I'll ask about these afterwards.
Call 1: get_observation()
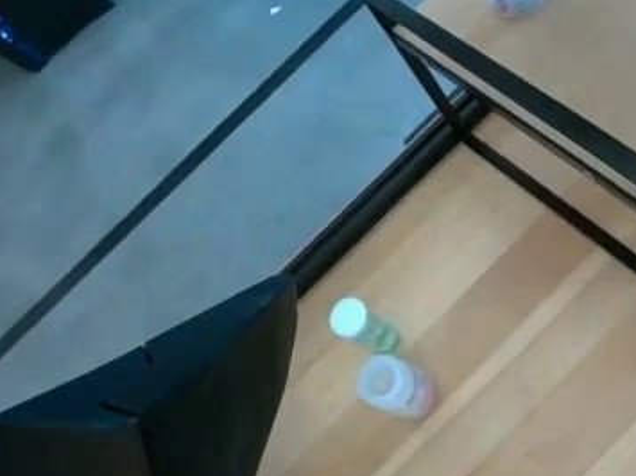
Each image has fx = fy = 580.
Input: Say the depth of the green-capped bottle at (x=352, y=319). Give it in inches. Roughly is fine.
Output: 15 in
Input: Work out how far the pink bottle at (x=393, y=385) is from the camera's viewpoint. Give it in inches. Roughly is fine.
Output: 14 in
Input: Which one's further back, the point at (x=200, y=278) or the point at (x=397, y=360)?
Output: The point at (x=200, y=278)
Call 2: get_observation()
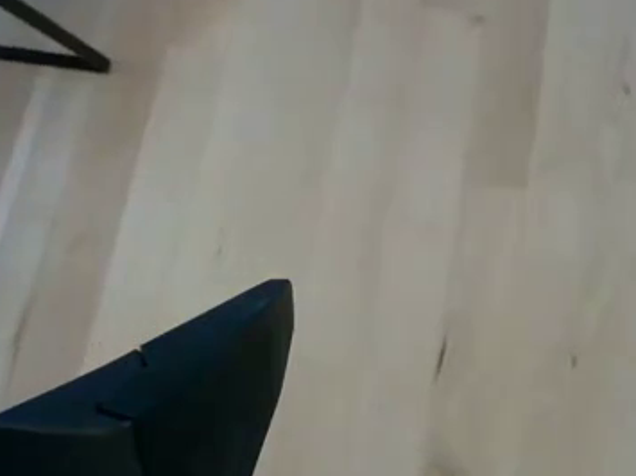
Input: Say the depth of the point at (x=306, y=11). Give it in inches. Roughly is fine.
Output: 17 in
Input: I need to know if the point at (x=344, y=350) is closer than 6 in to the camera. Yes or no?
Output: No
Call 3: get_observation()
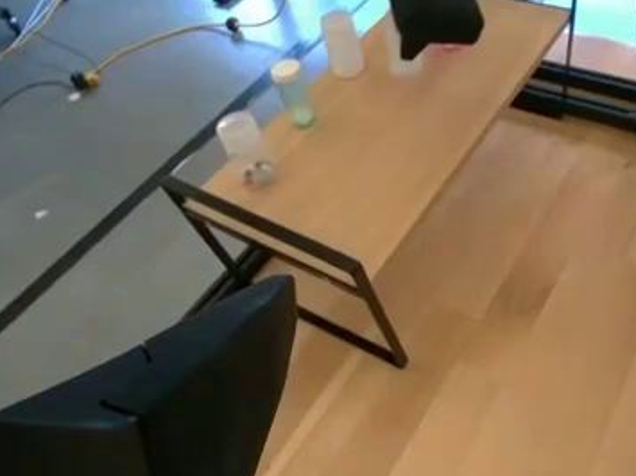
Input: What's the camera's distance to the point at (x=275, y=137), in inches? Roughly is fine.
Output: 22 in
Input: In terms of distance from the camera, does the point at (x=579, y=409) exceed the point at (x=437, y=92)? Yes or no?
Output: No
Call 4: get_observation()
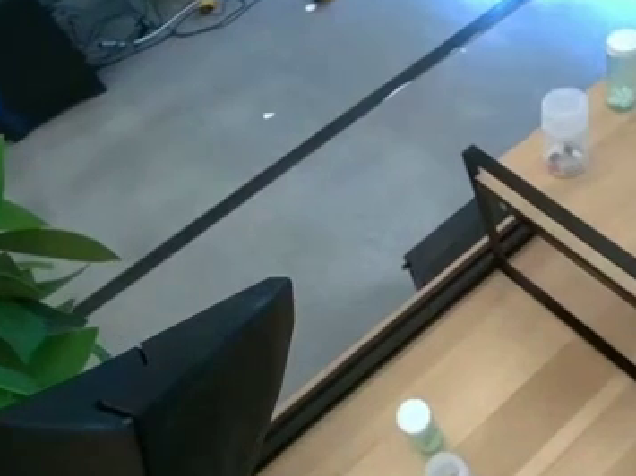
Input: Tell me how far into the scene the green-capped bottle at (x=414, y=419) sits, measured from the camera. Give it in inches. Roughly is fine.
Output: 17 in
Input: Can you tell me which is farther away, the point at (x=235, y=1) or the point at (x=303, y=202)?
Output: The point at (x=235, y=1)
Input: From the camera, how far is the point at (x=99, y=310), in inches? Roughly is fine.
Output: 76 in
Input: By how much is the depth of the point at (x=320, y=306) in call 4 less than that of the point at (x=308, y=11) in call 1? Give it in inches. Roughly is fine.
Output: 15 in
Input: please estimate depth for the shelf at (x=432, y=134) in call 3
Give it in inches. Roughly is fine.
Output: 20 in
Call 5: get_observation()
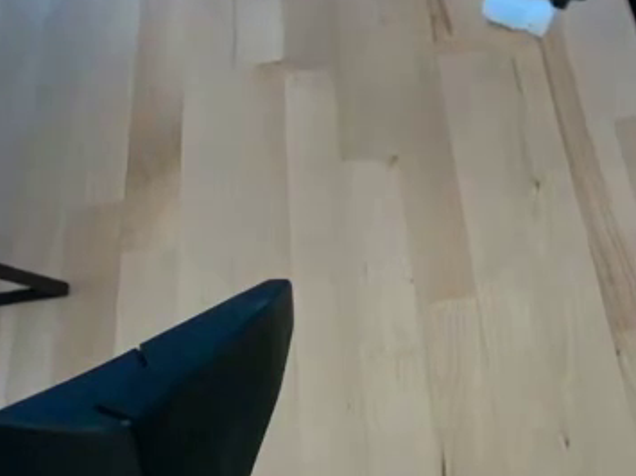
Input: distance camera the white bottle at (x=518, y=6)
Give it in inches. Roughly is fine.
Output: 20 in
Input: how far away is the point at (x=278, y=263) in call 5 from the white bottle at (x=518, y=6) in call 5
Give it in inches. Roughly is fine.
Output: 13 in
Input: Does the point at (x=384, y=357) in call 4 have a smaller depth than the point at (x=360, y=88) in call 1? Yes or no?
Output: Yes
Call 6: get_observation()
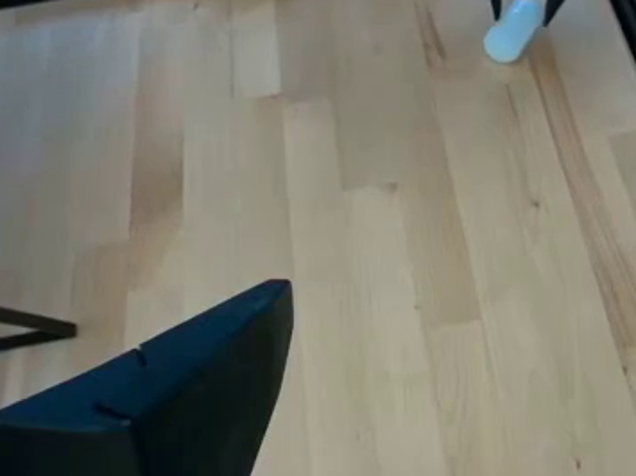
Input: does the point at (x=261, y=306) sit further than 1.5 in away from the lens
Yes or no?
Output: Yes
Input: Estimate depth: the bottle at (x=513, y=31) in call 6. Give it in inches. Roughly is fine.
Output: 20 in
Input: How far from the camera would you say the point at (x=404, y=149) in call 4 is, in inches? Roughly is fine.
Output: 75 in
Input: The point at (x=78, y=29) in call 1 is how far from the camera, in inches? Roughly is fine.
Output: 105 in
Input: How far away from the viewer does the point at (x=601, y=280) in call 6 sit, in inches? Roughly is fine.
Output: 17 in
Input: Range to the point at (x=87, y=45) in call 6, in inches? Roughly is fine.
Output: 25 in
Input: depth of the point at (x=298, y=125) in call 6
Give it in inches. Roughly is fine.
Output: 21 in
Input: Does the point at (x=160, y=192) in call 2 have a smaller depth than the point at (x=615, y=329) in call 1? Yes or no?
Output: No
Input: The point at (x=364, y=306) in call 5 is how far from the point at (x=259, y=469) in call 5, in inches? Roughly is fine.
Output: 5 in
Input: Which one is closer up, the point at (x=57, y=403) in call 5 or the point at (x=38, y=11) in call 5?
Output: The point at (x=57, y=403) in call 5
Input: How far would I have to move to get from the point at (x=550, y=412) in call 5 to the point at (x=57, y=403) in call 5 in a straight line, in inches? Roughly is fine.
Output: 15 in
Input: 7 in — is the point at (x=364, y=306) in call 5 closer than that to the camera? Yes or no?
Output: No
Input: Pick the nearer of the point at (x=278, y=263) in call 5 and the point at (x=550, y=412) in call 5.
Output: The point at (x=550, y=412) in call 5
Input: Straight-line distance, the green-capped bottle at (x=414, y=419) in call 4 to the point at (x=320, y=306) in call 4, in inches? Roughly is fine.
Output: 48 in
